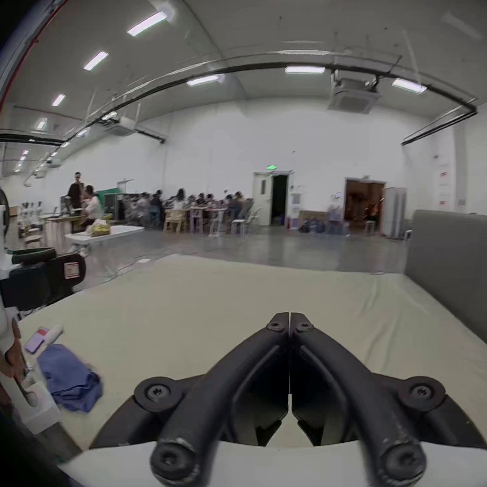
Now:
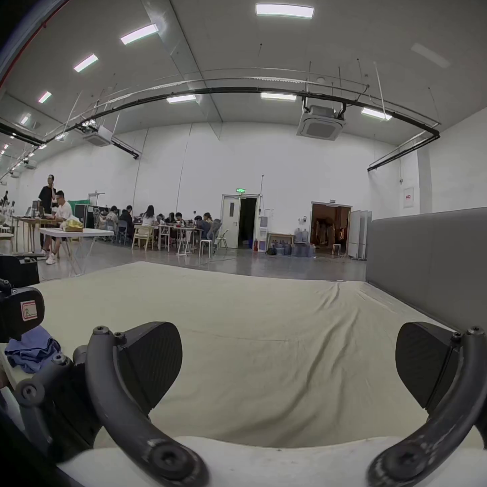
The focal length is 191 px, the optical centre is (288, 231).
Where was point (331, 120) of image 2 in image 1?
[364, 93]
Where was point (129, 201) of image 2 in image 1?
[159, 185]
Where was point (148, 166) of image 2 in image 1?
[175, 149]
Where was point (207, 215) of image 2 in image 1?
[238, 194]
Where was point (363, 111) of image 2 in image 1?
[395, 83]
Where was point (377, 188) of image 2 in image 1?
[411, 163]
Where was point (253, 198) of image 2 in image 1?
[284, 175]
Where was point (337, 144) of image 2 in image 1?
[370, 117]
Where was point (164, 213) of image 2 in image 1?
[195, 194]
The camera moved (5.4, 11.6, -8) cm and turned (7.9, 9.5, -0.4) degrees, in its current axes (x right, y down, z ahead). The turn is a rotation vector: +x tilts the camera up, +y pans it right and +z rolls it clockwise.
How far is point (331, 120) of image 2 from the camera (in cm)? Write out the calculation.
In image 1: (364, 93)
Lens distortion: too large to triangulate
Depth by eye ≈ 364.2 cm
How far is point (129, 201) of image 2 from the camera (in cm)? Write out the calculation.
In image 1: (159, 185)
Lens distortion: too large to triangulate
Depth by eye ≈ 653.8 cm
